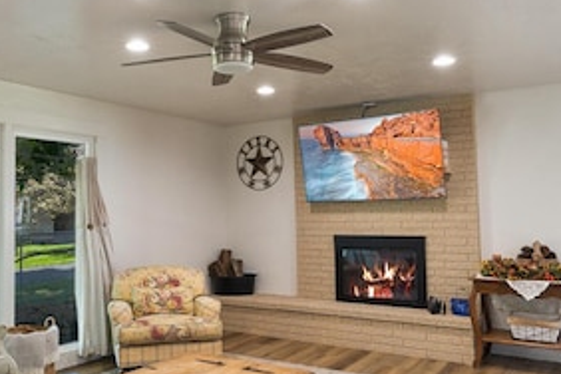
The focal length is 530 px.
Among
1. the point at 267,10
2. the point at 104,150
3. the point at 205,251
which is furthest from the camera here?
the point at 205,251

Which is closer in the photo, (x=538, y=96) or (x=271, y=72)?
(x=271, y=72)

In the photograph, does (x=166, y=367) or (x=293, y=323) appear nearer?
(x=166, y=367)

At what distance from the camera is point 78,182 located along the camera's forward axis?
488cm

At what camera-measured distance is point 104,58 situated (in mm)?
3672

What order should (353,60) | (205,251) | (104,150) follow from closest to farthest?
(353,60), (104,150), (205,251)

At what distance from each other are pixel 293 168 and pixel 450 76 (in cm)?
222

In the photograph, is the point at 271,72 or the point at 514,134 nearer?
the point at 271,72

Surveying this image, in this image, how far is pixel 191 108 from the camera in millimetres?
5557

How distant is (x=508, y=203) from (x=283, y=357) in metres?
2.56

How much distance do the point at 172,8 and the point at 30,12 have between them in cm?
80

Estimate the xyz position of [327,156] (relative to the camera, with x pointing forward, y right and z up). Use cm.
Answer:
(573, 46, 33)

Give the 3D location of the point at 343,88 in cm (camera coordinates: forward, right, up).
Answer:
(496, 54, 91)

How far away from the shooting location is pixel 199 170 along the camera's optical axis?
6.33 m

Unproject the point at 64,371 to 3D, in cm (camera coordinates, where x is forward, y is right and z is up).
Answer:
(448, -193, -163)

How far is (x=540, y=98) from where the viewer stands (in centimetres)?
509

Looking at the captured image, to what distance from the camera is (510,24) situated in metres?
3.36

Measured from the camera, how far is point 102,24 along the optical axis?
302cm

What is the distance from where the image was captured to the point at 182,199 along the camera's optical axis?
6033 millimetres

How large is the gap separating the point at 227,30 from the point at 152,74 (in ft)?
4.76

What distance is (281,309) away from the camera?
5.76 meters

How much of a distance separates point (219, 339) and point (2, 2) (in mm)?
3034

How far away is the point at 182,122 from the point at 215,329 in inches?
104
